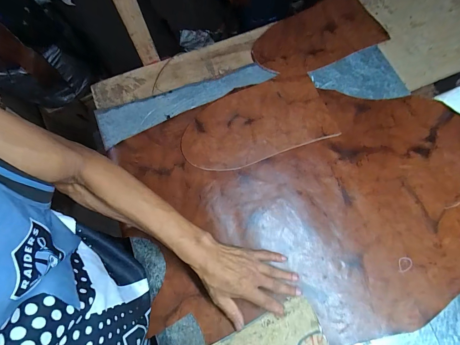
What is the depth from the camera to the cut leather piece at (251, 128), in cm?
52.5
